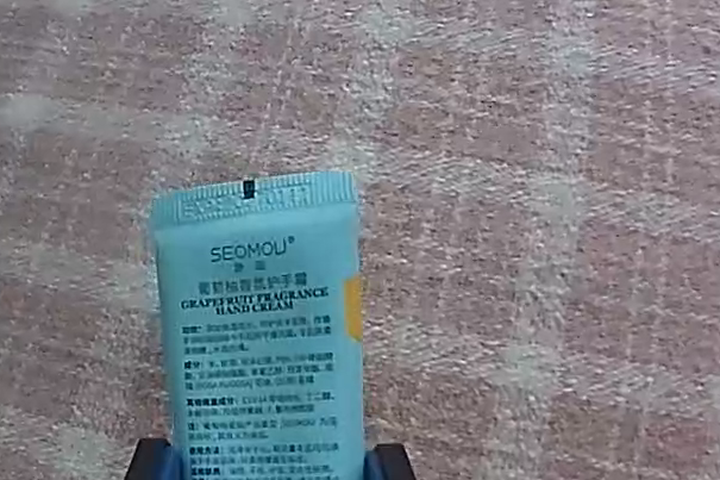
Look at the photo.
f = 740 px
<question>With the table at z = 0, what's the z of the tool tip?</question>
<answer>About 17mm.</answer>
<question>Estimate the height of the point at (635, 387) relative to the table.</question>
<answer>About 0mm.</answer>
